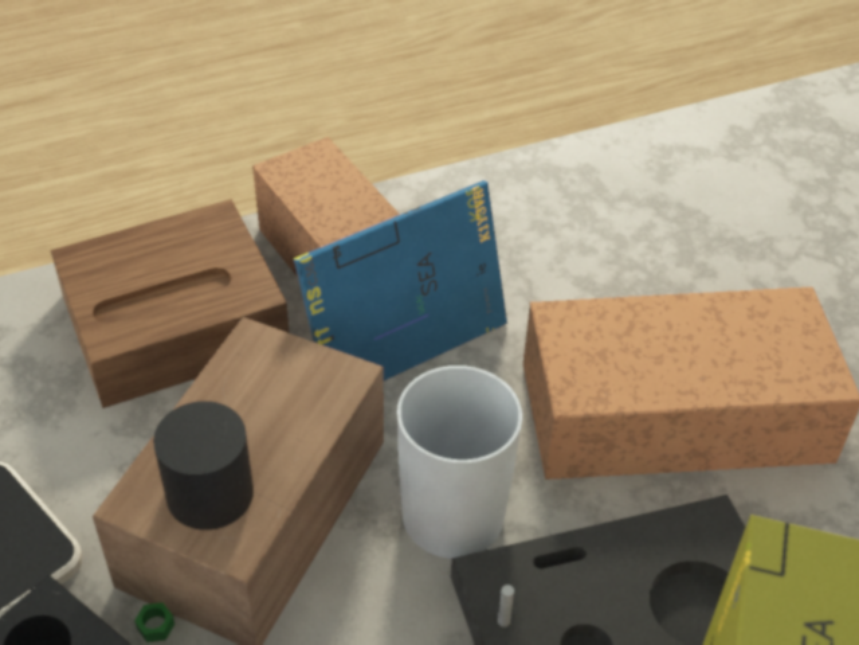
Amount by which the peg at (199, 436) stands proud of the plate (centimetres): 3.4
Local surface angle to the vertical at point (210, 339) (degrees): 0
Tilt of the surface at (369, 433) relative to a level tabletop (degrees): 90
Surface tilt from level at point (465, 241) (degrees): 72
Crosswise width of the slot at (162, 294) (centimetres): 1.5
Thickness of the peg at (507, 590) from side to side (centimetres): 0.4
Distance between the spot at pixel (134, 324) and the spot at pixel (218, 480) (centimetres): 13.8
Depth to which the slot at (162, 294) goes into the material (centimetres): 0.4
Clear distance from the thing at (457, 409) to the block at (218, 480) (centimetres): 1.9
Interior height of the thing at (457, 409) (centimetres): 6.3
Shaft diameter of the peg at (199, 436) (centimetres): 3.3
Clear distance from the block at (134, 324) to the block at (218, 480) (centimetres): 1.8
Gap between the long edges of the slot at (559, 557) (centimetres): 0.6
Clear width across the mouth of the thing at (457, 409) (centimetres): 4.4
